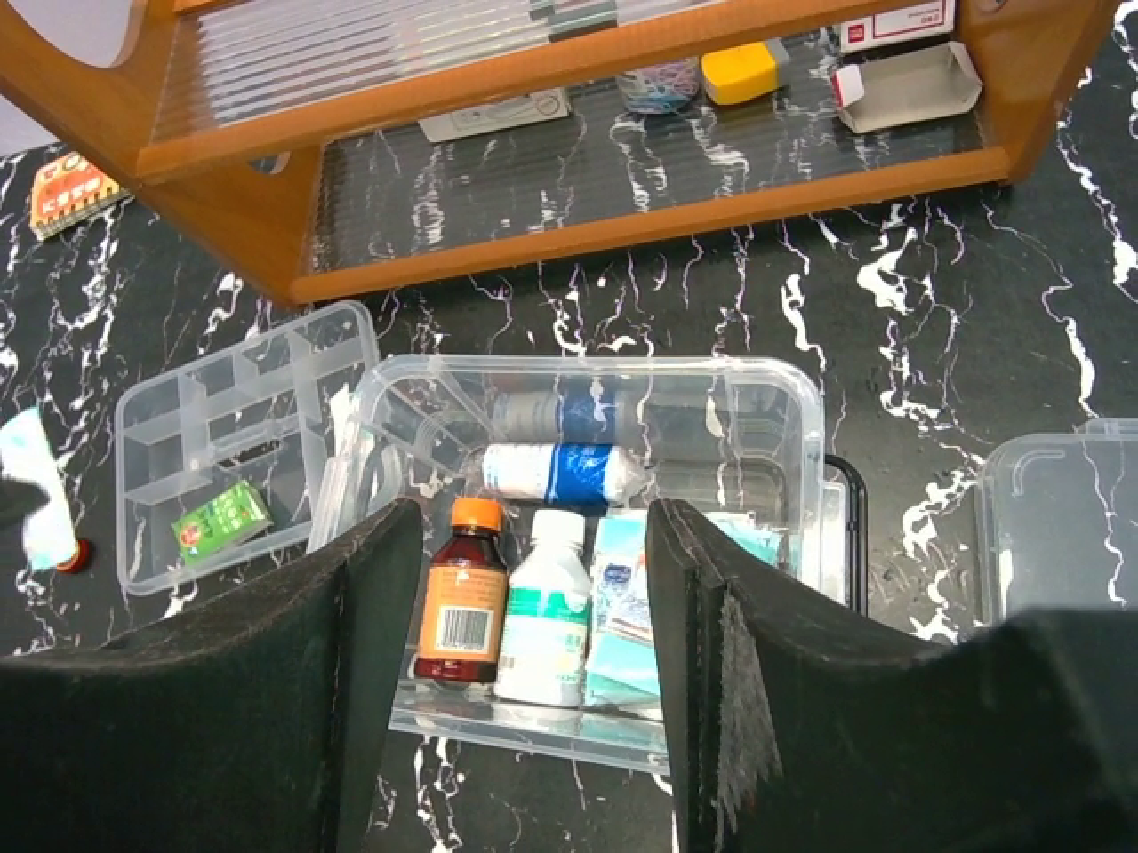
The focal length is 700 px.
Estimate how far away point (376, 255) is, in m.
0.519
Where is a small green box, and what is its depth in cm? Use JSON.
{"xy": [235, 516], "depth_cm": 44.8}
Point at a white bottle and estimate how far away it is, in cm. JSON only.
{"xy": [552, 587], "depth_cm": 36.2}
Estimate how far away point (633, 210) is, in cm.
47.5
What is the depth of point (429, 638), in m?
0.367
